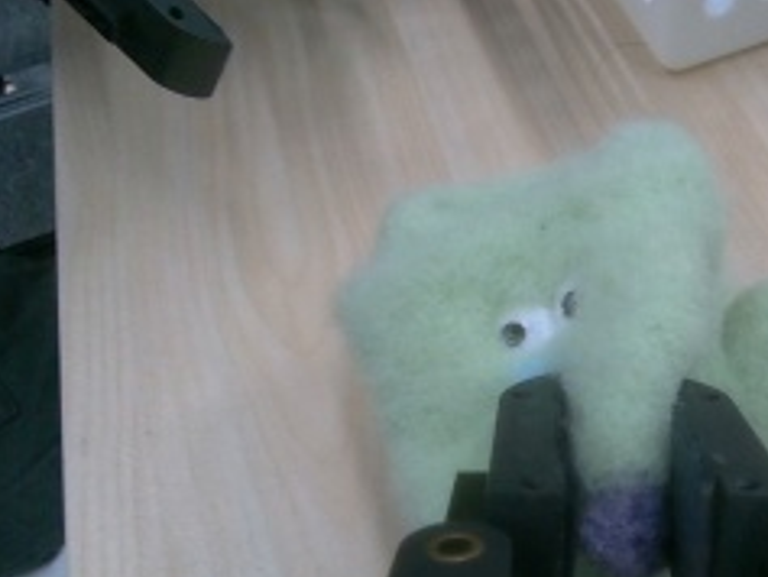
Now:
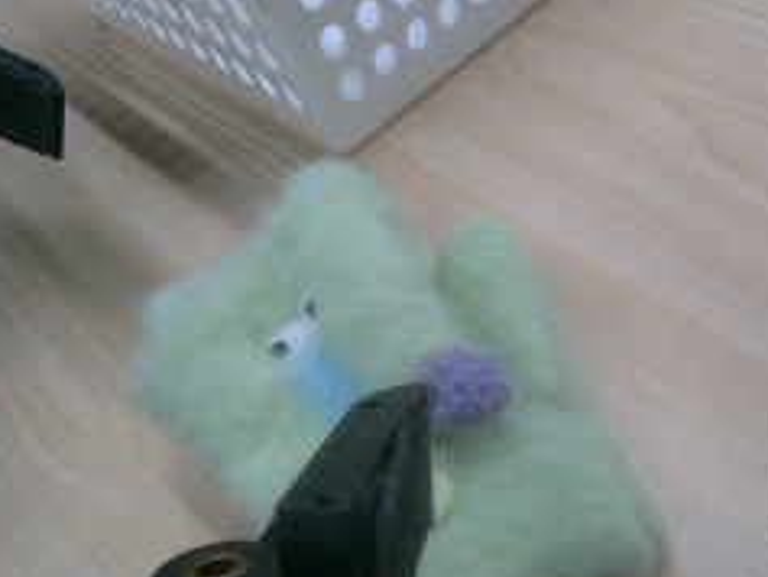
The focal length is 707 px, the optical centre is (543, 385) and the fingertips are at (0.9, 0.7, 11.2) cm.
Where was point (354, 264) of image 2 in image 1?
[636, 287]
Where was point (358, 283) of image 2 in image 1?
[625, 315]
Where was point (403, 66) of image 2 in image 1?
out of view
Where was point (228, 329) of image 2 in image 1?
[469, 287]
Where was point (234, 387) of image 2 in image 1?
[449, 363]
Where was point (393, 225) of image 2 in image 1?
[712, 261]
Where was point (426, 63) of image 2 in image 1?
out of view
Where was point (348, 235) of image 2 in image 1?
[653, 246]
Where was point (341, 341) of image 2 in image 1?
[579, 372]
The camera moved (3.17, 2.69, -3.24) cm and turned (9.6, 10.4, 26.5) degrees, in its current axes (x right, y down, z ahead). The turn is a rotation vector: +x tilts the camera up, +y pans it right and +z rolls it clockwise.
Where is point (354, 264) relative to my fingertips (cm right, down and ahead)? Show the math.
Same point in image 1: (636, 287)
Lens distortion: small
With the camera's turn undone = (636, 287) rotated by (-9.6, -10.4, -26.5) degrees = (485, 401)
Disparity in y = 401 - 264 = 137 px
Pixels from centre = 401 - 385 = 16 px
Depth = (focal length * move down - pixels from centre * move ahead) / disparity = (707 * 2.69 - 16 * (-3.24)) / 137 = (1901.83 - (-51.84)) / 137 = 1953.67 / 137 = 14.3 cm
Right of the camera = (x - centre x) * depth / focal length = (354 - 543) * 14.3 / 707 = -3.8 cm
Down from the camera = (y - centre y) * depth / focal length = (264 - 385) * 14.3 / 707 = -2.4 cm
From the fingertips = (right, down, depth) - fingertips = (-3.8, -2.4, 14.3) - (0.9, 0.7, 11.2) = (-4.7, -3.1, 3.1) cm
Between the fingers? no
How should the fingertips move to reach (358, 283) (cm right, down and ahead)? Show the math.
Same point in image 1: (625, 315)
Lens distortion: small
With the camera's turn undone = (625, 315) rotated by (-9.6, -10.4, -26.5) degrees = (488, 430)
Disparity in y = 430 - 283 = 147 px
Pixels from centre = 430 - 385 = 45 px
Depth = (focal length * move down - pixels from centre * move ahead) / disparity = (707 * 2.69 - 45 * (-3.24)) / 147 = (1901.83 - (-145.8)) / 147 = 2047.63 / 147 = 13.9 cm
Right of the camera = (x - centre x) * depth / focal length = (358 - 543) * 13.9 / 707 = -3.6 cm
Down from the camera = (y - centre y) * depth / focal length = (283 - 385) * 13.9 / 707 = -2.0 cm
From the fingertips = (right, down, depth) - fingertips = (-3.6, -2.0, 13.9) - (0.9, 0.7, 11.2) = (-4.5, -2.7, 2.7) cm
Between the fingers? no
